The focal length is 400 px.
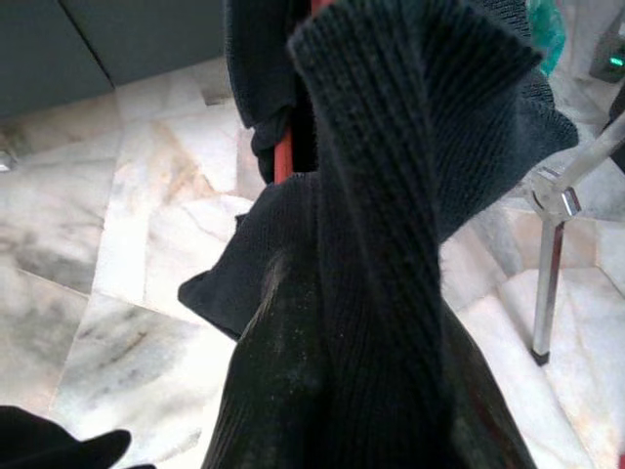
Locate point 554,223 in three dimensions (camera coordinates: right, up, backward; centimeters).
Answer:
(32.5, 1.2, -53.1)

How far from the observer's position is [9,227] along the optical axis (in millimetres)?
893

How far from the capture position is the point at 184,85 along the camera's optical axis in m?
1.05

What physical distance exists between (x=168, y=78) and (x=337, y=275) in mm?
1165

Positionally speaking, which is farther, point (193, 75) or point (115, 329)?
point (193, 75)

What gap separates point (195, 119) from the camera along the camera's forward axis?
1.00 m

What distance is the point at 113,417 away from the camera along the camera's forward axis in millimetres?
713

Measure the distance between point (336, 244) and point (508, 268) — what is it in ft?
2.80

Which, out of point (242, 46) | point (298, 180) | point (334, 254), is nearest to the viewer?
point (334, 254)

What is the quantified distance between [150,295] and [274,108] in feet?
2.52

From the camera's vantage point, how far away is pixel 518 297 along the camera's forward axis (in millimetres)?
787

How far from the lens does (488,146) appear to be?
68 mm

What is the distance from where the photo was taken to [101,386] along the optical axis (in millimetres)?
738

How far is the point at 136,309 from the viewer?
801 millimetres

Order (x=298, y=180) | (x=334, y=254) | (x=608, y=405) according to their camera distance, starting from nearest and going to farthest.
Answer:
(x=334, y=254) → (x=298, y=180) → (x=608, y=405)

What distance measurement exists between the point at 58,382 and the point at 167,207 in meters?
0.41

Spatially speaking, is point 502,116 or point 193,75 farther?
point 193,75

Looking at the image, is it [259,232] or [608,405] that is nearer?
[259,232]

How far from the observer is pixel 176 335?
77.5 centimetres

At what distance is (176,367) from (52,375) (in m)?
0.24

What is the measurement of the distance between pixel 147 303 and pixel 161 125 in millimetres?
461

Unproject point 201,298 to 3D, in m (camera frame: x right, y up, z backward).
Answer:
(-0.039, -0.022, -0.132)

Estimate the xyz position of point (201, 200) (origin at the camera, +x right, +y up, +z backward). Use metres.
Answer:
(-0.262, 0.072, -0.900)
